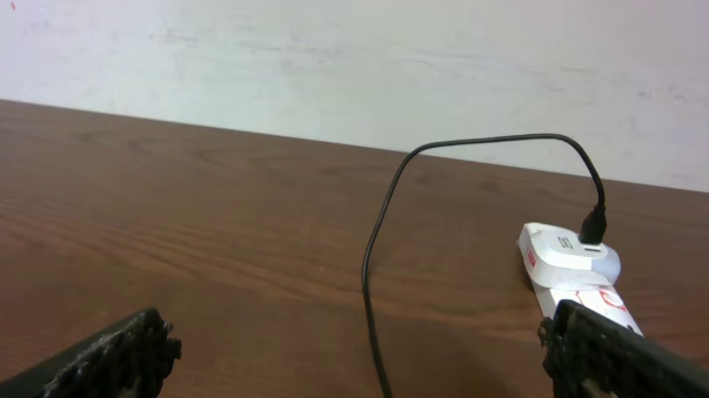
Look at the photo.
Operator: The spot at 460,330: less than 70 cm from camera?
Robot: Yes
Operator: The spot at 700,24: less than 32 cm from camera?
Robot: No
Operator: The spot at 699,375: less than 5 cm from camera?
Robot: No
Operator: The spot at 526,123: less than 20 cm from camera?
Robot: No
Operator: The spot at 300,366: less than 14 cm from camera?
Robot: No
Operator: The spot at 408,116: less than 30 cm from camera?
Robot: No
